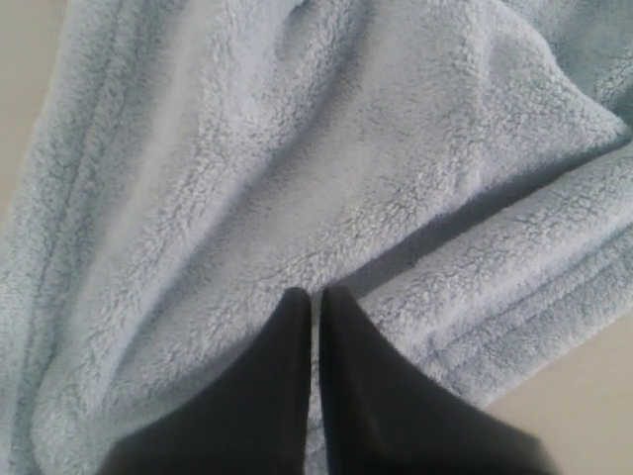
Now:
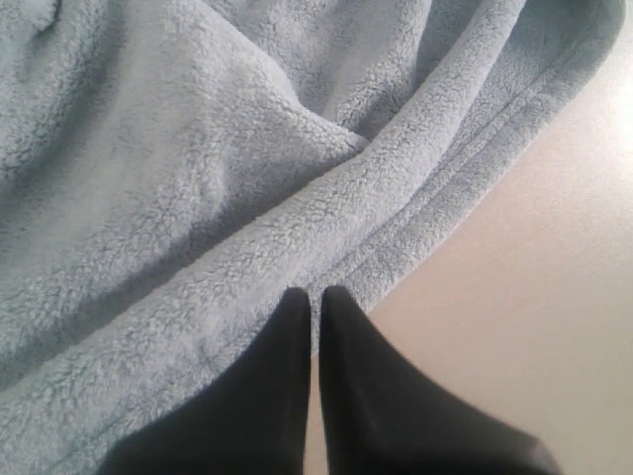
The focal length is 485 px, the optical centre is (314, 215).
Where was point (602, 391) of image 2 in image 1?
out of view
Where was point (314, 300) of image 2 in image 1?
moved
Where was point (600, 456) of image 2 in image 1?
out of view
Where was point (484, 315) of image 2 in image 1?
out of view
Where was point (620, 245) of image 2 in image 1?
out of view
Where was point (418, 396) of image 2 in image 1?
on the gripper
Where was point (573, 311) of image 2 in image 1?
out of view
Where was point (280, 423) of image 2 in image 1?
on the gripper
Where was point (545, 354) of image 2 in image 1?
out of view
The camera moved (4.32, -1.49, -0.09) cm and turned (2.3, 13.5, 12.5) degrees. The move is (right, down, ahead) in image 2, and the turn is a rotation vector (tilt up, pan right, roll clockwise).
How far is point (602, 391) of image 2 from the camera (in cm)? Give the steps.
Match in image 1: out of view, so can't triangulate
Depth by eye: about 22.2 cm
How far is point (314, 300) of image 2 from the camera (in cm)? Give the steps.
Match in image 1: it moved, so can't triangulate
Depth by eye: about 10.6 cm
